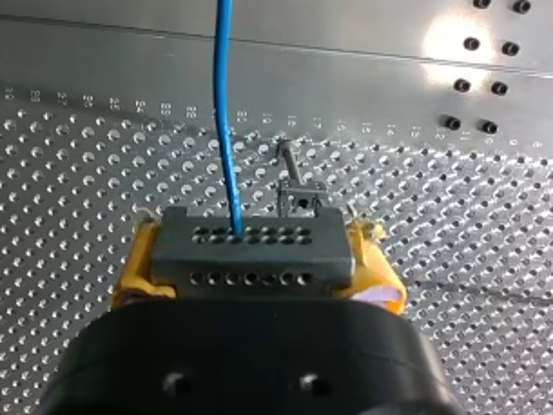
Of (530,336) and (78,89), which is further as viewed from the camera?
(530,336)

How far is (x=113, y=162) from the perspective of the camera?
18.51 inches

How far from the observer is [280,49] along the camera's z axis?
1.442 feet

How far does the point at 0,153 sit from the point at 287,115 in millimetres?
247

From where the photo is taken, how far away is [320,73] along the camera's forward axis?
44.8 centimetres

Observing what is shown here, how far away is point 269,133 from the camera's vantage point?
465 mm

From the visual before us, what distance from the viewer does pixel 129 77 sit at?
44.2cm

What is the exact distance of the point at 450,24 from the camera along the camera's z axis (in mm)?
438

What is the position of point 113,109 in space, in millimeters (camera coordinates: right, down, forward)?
(-136, -82, 452)

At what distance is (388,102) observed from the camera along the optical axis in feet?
1.51

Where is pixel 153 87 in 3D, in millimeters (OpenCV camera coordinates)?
(-101, -98, 447)

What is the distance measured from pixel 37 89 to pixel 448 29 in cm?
33.4

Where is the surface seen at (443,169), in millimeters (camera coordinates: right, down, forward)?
(145, -33, 483)

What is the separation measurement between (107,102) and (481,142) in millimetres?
316

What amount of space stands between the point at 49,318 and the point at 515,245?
1.465 feet

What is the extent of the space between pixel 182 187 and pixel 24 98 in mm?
148

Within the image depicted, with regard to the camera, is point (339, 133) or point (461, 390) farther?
point (461, 390)

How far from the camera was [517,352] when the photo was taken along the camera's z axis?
56.0cm

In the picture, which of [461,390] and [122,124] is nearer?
[122,124]

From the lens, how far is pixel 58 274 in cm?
50.6

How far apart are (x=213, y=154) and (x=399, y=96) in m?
0.16
